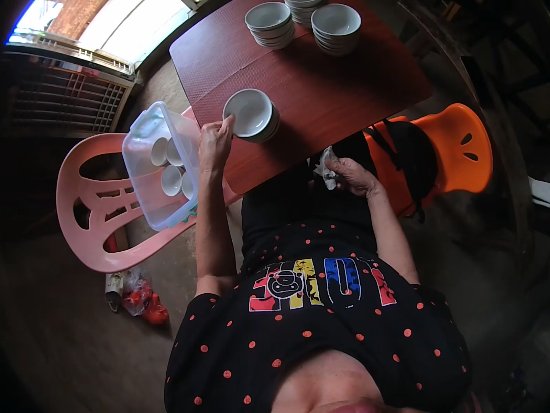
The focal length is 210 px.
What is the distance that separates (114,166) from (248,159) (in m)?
1.325

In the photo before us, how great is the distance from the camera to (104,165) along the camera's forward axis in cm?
123.1

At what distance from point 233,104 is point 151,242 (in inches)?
17.74

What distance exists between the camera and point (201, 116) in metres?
0.507

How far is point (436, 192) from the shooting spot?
0.595 m

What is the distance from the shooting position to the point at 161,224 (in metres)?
0.527

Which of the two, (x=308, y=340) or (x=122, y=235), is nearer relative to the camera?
(x=308, y=340)

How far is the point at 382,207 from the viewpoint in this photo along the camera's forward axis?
41.1 cm

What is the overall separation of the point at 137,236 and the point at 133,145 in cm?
96.2

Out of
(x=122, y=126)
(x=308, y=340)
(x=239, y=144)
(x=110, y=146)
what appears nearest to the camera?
(x=308, y=340)

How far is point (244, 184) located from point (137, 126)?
0.395m

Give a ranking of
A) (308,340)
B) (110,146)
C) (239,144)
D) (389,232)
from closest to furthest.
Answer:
(308,340)
(389,232)
(239,144)
(110,146)

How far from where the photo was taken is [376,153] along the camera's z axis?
66.5cm

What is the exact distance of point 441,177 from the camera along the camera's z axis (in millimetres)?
559

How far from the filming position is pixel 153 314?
1.230 meters

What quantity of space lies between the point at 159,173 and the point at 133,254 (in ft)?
0.908

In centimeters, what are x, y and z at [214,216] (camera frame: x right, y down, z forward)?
(-10.7, 1.9, 36.3)

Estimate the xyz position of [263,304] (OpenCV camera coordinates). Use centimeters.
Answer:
(-1.6, 12.7, 25.3)

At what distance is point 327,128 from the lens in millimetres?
447

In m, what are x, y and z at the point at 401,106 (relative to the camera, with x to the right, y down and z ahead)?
(0.292, -0.233, 0.386)

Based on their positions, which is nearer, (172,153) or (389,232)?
(389,232)

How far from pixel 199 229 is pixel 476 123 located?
2.458 feet

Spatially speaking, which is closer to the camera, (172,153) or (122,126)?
(172,153)
